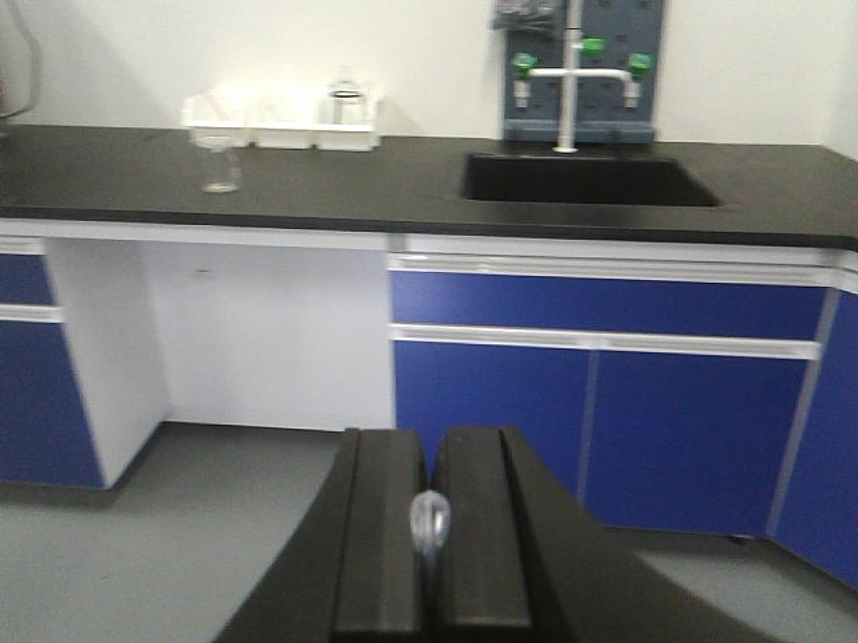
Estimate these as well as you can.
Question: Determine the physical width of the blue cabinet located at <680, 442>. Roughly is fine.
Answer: About 35 cm.

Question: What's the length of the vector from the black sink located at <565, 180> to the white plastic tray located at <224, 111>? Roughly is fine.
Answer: About 91 cm.

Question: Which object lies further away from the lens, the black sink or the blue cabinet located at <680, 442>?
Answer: The black sink.

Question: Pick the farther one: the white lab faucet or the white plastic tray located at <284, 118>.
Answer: The white plastic tray.

